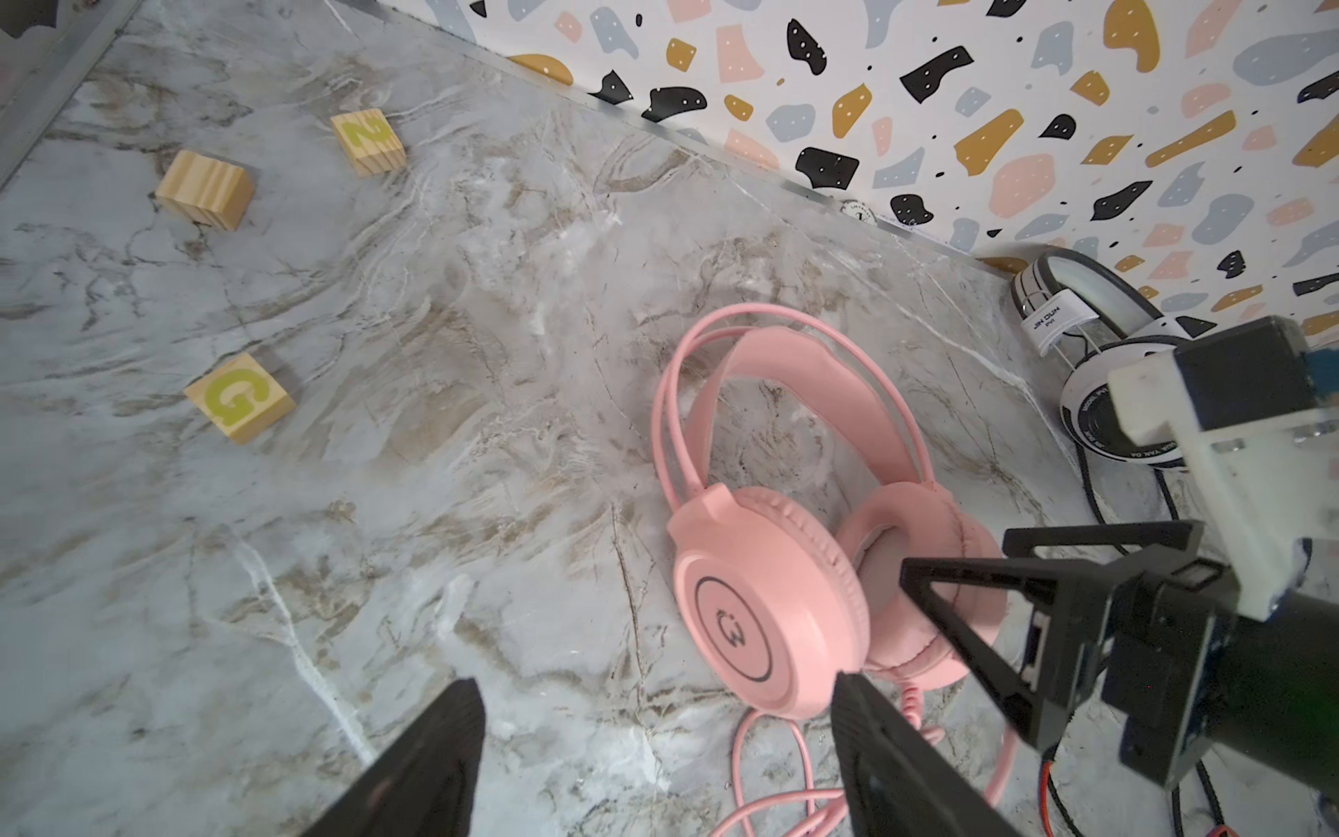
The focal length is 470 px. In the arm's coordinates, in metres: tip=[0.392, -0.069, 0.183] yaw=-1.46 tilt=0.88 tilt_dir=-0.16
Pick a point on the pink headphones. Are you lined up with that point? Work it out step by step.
Pink headphones: at (783, 626)
Going straight down, the gripper lands at: (555, 666)
Offset right in the image: about 0.081 m
Offset up in the image: about 0.016 m
Image right, in the arm's axes = (cos(yaw), sin(yaw)) = (cos(-1.46), sin(-1.46)) = (0.111, -0.994)
Image up, in the arm's axes = (-sin(yaw), cos(yaw)) = (0.994, 0.111)
Move = offset right * image right + offset up * image up = 0.081 * (0.111, -0.994) + 0.016 * (0.994, 0.111) = (0.025, -0.079) m
New position = tip + move = (0.392, -0.069) + (0.025, -0.079) = (0.417, -0.148) m
Distance to move = sqrt(0.025^2 + (-0.079)^2) = 0.083 m
Lined up (within 0.02 m)? 0.083 >= 0.02, so no
